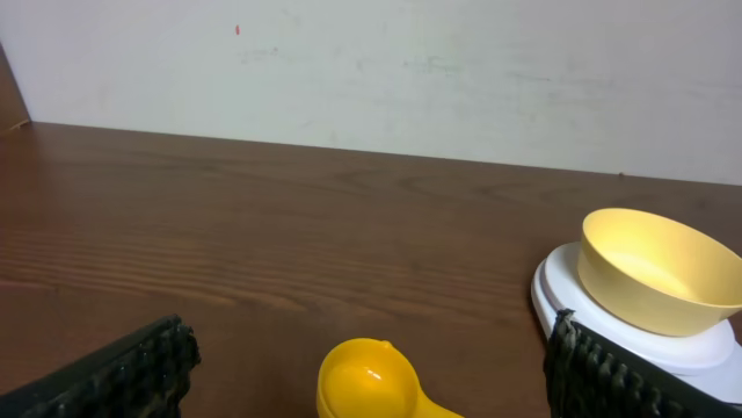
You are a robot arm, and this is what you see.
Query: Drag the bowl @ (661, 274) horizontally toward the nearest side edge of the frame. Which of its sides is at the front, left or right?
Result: right
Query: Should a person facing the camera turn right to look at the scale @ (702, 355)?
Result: no
